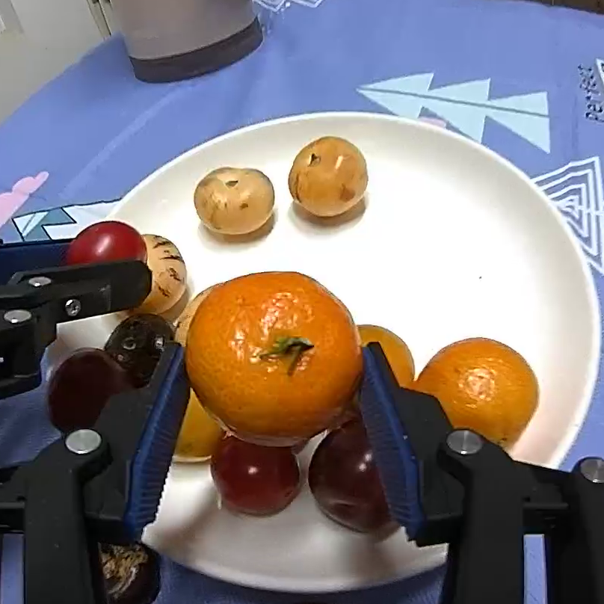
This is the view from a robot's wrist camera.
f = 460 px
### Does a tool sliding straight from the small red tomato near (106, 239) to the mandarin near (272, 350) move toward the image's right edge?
yes

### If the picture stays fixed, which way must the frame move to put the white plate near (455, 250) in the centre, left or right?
right

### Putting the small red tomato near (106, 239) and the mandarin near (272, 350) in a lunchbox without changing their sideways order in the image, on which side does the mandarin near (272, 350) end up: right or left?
right

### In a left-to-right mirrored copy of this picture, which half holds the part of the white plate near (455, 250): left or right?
left

